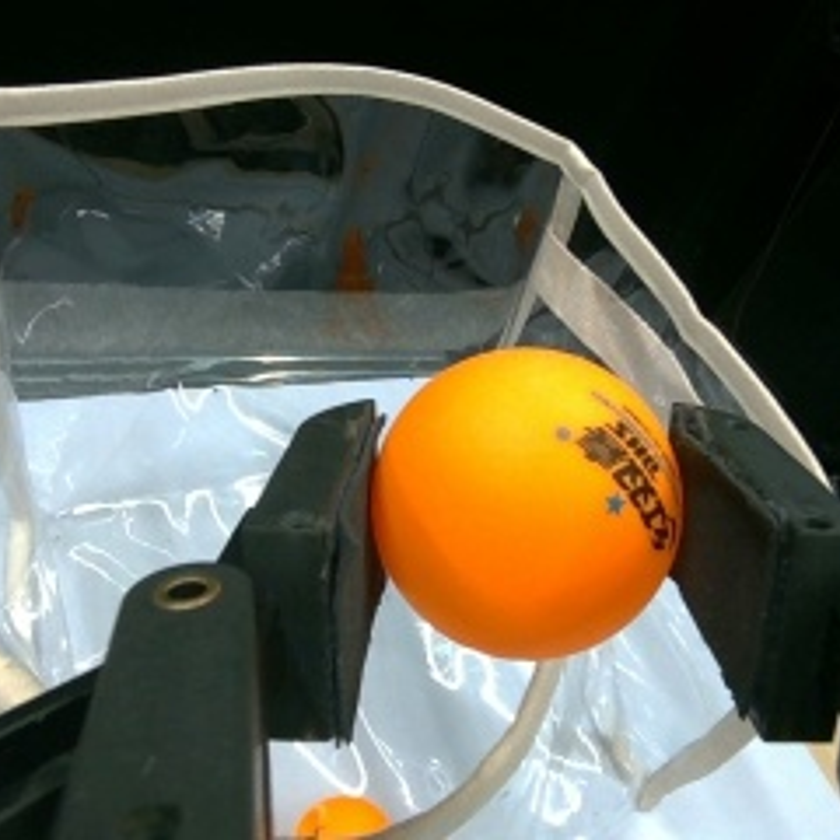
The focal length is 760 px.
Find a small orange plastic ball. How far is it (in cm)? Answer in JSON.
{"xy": [526, 505], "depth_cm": 8.4}
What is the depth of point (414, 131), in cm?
30.2
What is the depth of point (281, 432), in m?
0.418
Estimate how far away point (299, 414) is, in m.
0.433
